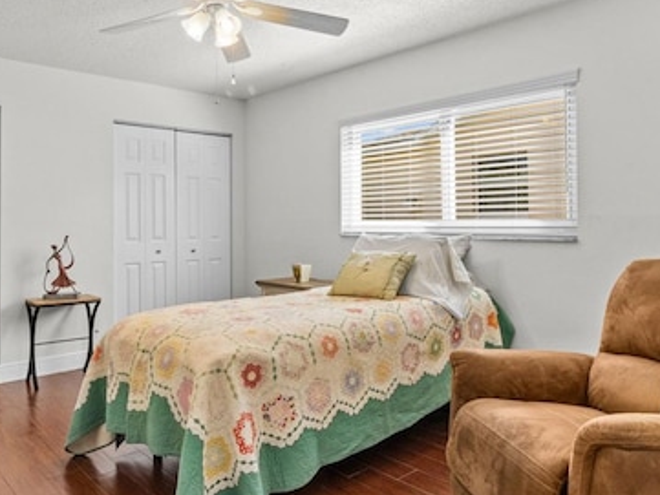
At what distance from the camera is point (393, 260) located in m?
3.40

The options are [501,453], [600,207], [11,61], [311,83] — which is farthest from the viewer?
[311,83]

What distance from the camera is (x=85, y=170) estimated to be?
4.44 metres

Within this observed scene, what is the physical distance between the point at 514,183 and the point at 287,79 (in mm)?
2312

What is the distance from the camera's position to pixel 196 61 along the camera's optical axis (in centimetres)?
416

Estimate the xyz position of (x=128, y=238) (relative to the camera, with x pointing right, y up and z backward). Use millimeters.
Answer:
(-1864, 88, -4799)

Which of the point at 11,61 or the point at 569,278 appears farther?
the point at 11,61

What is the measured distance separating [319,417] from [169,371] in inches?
27.4

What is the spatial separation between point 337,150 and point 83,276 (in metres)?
2.45

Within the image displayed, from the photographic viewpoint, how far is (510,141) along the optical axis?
3567 millimetres

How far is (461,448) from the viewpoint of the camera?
207cm

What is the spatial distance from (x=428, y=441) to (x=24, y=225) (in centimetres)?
343

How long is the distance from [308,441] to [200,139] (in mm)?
3717

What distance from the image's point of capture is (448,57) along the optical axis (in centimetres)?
381

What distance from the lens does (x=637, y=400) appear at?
6.92 feet

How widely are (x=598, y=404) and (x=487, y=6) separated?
91.0 inches

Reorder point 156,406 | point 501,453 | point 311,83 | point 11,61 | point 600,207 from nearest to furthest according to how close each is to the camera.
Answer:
point 501,453, point 156,406, point 600,207, point 11,61, point 311,83

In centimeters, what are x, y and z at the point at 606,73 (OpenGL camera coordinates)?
(155, 99, -311)

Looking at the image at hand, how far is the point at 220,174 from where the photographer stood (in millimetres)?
5476

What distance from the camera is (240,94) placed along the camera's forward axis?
528 cm

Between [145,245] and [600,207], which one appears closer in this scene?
[600,207]

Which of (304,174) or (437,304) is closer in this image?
(437,304)

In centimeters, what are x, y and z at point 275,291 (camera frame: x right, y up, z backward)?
(-48, -37, -455)
